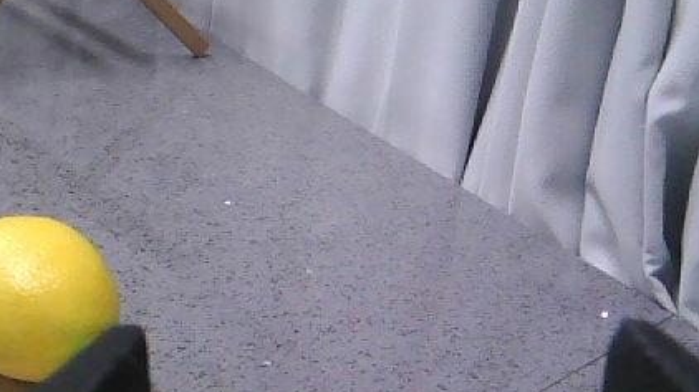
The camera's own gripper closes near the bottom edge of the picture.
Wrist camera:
Compared with the fingertips, the yellow lemon at (x=28, y=296) sits off to the side by 142 millimetres left.
To be level with the yellow lemon at (x=28, y=296), the gripper must still advance 190 millimetres.
